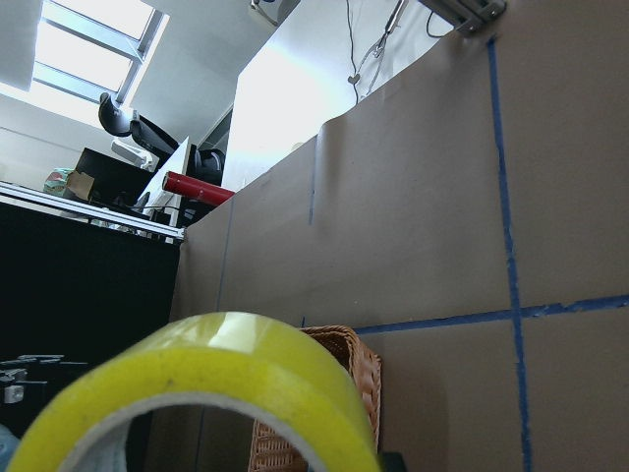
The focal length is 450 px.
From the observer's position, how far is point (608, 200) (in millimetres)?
407

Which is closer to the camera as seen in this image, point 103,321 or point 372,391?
point 372,391

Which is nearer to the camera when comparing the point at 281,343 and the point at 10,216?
the point at 281,343

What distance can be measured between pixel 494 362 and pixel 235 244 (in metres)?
0.785

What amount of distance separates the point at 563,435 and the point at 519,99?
13.77 inches

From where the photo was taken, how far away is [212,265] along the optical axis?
1.242 metres

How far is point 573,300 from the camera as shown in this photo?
0.411 metres

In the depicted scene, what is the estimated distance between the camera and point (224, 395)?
10.4 cm

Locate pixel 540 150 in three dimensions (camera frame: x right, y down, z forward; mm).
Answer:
(236, -88, 478)

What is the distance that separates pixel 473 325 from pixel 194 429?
817mm

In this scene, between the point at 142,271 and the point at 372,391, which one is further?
the point at 142,271

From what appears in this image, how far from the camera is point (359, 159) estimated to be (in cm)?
76.1

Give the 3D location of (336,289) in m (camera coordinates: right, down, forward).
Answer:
(0.033, 0.088, 0.725)

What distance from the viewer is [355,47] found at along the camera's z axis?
107.0cm

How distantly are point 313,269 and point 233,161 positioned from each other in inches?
35.74

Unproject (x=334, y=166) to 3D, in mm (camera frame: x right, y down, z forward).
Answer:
(34, -123, 824)

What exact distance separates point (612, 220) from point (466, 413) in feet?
0.777

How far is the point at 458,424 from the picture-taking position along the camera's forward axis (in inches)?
18.86

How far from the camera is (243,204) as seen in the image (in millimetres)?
1160

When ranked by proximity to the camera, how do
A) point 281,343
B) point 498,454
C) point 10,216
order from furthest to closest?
point 10,216
point 498,454
point 281,343

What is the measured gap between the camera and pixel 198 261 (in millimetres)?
1358

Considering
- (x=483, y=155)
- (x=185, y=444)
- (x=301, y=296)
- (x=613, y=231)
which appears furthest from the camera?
(x=185, y=444)

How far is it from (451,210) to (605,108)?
7.56 inches
